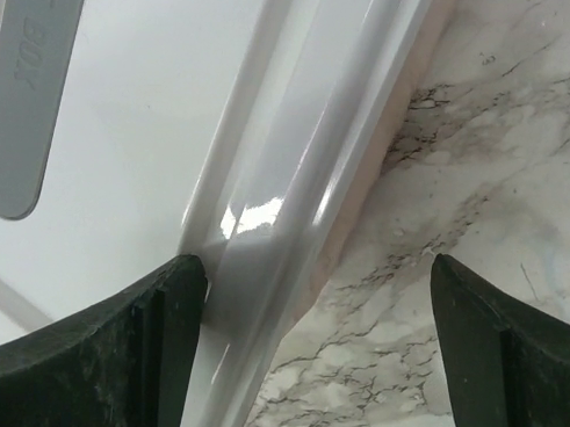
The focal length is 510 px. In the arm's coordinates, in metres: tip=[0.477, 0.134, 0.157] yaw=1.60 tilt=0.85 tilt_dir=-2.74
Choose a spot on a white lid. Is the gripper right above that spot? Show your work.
White lid: at (243, 35)
Where the gripper would land: (316, 265)
Gap right in the picture ≈ -0.007 m
Gap up in the picture ≈ 0.062 m
Picture right, in the arm's axes = (cos(yaw), sin(yaw)) = (cos(1.60), sin(1.60)) = (-0.029, 1.000)
Picture up, in the arm's axes = (-sin(yaw), cos(yaw)) = (-1.000, -0.029)
Move = gap right × picture right + gap up × picture up = -0.007 × (-0.029, 1.000) + 0.062 × (-1.000, -0.029) = (-0.062, -0.009) m
New position = tip + move = (0.477, 0.134) + (-0.062, -0.009) = (0.415, 0.125) m
Distance to move = √((-0.062)² + (-0.009)²) = 0.063 m
Lined up (within 0.02 m)? 0.063 ≥ 0.02, so no
